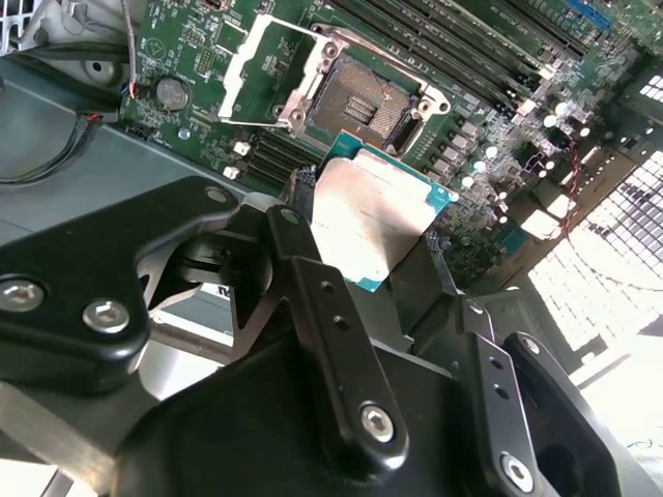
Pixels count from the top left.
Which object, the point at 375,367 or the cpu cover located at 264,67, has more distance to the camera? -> the cpu cover located at 264,67
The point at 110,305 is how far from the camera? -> 65mm
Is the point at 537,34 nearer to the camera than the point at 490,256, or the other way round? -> the point at 537,34
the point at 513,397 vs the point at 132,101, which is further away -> the point at 132,101
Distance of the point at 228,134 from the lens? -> 286mm
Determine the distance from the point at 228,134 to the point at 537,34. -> 205mm
